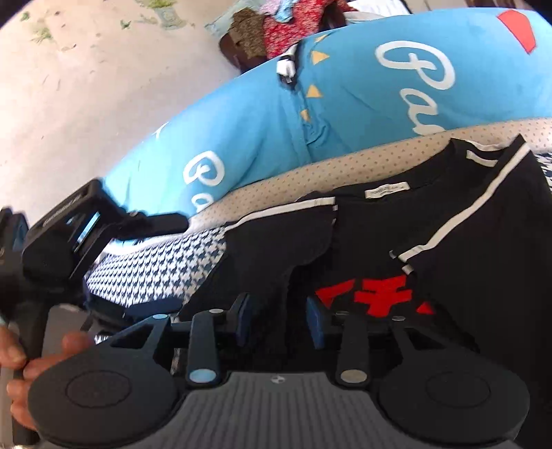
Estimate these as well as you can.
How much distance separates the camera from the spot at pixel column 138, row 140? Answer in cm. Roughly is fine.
Estimated at 87 centimeters.
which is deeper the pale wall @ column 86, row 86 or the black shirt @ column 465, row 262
the pale wall
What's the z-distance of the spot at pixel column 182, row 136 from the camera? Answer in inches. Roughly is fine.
14 inches or so.
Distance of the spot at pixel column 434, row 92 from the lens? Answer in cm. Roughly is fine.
Its depth is about 20 centimeters.
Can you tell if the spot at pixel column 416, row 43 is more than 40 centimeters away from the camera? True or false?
false
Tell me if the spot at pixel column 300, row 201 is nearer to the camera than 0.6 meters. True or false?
true
